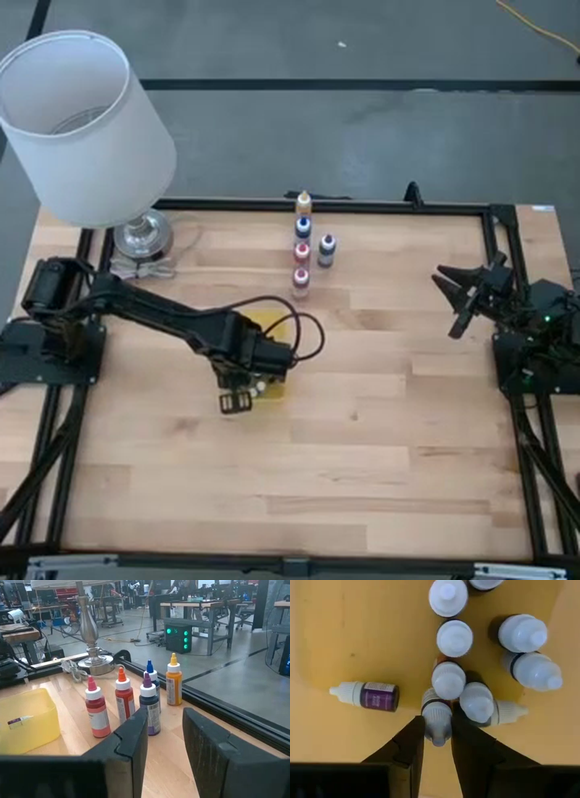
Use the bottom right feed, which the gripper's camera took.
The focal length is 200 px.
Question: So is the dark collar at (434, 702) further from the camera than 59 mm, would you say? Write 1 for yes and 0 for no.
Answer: 1

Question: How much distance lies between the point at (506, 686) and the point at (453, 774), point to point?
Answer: Roughly 83 mm.

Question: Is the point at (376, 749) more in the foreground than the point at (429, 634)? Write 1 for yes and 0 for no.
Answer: 0

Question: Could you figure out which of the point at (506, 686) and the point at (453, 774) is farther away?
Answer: The more distant is the point at (453, 774).

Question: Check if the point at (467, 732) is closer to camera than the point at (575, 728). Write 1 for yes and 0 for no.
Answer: 1

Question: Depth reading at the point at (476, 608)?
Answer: Roughly 121 mm.

